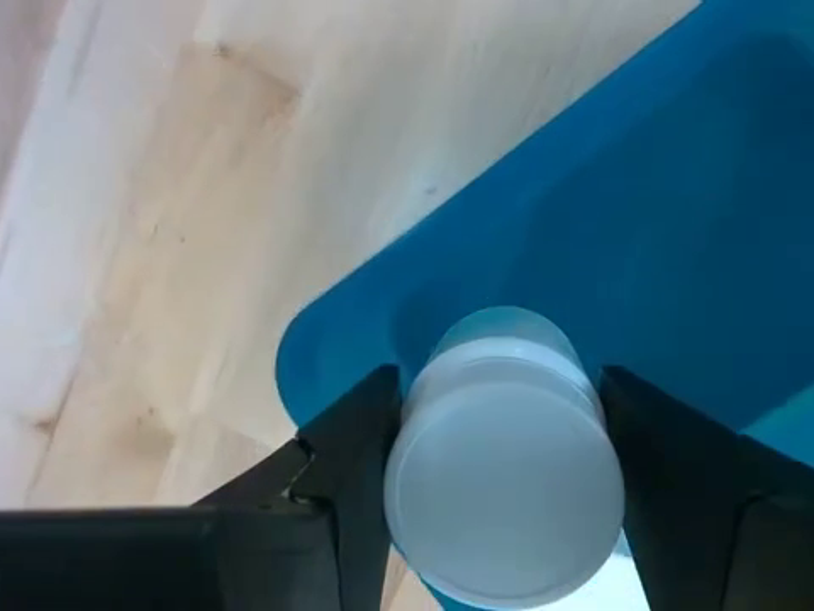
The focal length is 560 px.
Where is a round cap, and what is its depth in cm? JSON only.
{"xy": [504, 481], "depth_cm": 7.8}
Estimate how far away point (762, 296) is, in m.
0.180
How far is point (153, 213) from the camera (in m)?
0.194
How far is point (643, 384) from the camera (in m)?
0.098
